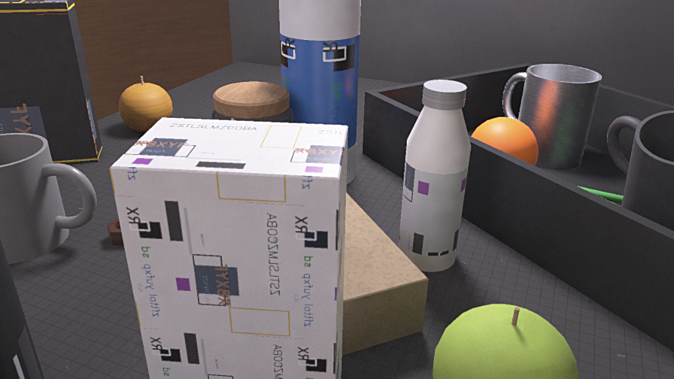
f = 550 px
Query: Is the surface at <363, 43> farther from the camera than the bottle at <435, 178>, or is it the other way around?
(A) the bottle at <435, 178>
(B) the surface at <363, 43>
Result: B
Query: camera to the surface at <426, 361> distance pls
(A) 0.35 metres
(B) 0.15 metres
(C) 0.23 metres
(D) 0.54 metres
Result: A
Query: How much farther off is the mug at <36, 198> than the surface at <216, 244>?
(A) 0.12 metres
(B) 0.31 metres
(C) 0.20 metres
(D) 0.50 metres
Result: C
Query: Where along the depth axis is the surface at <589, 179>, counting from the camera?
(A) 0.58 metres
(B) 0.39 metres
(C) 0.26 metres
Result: A
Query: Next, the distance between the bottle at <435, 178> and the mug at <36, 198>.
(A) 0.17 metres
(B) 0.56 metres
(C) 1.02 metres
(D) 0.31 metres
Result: D
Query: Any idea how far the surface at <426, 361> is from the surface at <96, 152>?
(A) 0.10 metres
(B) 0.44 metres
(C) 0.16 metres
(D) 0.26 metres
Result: B
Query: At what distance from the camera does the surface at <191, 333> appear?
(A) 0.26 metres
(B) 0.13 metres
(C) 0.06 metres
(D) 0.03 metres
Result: A
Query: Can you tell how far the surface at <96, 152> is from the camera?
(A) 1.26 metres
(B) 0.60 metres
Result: B
